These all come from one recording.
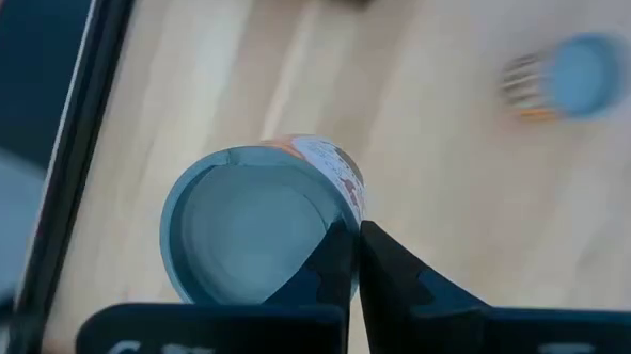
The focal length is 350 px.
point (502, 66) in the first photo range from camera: 31.0 cm
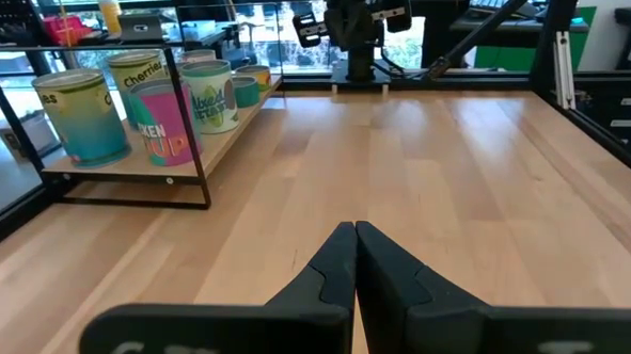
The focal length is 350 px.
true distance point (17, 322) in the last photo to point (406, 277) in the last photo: 34.8 cm
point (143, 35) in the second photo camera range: 189.1 cm
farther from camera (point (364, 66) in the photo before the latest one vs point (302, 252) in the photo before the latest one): point (364, 66) in the photo before the latest one
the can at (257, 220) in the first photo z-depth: 11.8 cm
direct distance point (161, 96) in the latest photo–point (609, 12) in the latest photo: 350.8 cm
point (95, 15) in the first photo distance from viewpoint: 29.7 cm
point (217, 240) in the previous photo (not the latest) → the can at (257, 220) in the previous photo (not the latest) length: 1.7 cm
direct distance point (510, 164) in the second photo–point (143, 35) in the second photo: 202.5 cm
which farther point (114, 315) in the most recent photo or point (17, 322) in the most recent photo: point (17, 322) in the most recent photo
